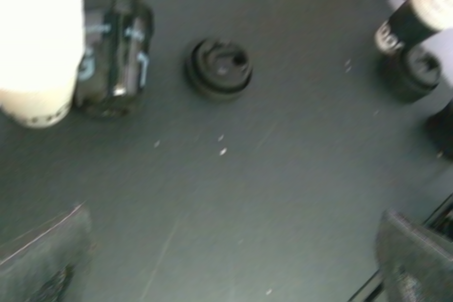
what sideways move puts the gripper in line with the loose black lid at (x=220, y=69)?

left by 22 millimetres

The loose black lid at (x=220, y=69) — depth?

419 millimetres

